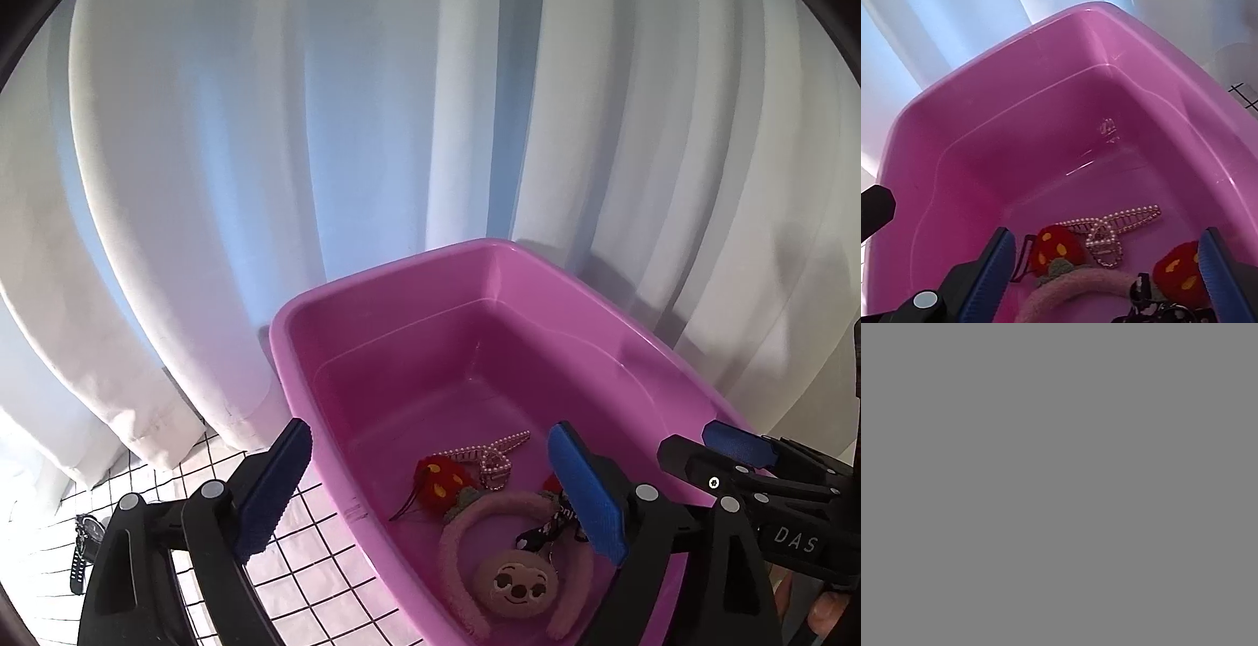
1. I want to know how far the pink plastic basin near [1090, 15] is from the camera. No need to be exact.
29 cm.
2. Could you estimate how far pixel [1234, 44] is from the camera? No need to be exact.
33 cm.
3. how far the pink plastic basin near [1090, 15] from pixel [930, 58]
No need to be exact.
18 cm.
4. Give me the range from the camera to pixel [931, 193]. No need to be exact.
31 cm.
